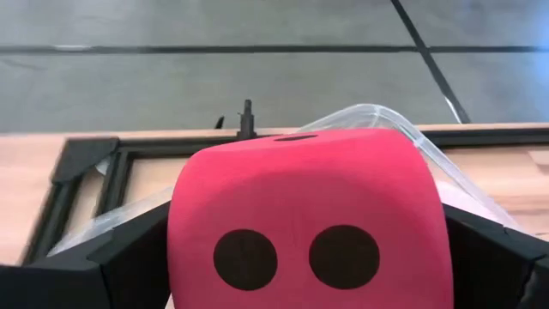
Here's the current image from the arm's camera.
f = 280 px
[request] Guess how far the die located at (308,224) is from the lens. (Unit: centimeters) Leave out the unit.
[reply] 6.8
[request] pixel (392,268) further than 5 cm from cam
True or false?
[reply] True
[request] Q: distance between pixel (479,271) and the die located at (308,224)? (Unit: centimeters) Leave out the unit.
[reply] 4.8
[request] ok so pixel (435,18) and pixel (74,207), which one is further away from the camera in this shot
[reply] pixel (435,18)
[request] Estimate depth: pixel (179,27). (Unit: centimeters) Leave out the unit.
[reply] 194.4
[request] How far do you reckon pixel (164,48) is from pixel (74,207)? (Unit: centimeters) Leave out the unit.
[reply] 175.6
